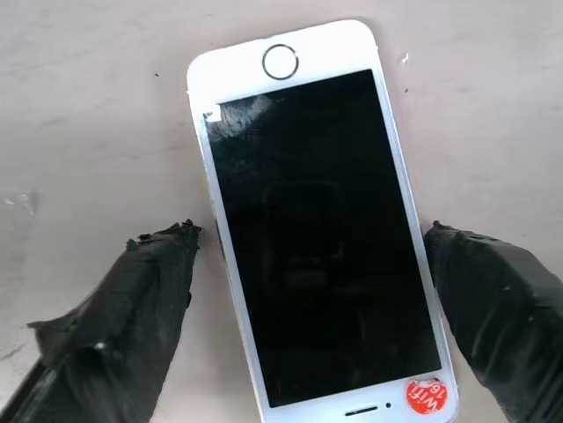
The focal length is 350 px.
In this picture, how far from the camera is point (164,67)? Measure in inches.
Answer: Roughly 4.0 inches from the viewpoint.
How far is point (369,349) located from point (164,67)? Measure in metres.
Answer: I get 0.099 metres.
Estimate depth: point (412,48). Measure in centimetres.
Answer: Roughly 10.0 centimetres from the viewpoint.
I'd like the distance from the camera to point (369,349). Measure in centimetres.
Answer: Its depth is about 9.4 centimetres.
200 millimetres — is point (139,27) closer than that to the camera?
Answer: Yes
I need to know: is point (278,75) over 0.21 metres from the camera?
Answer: No
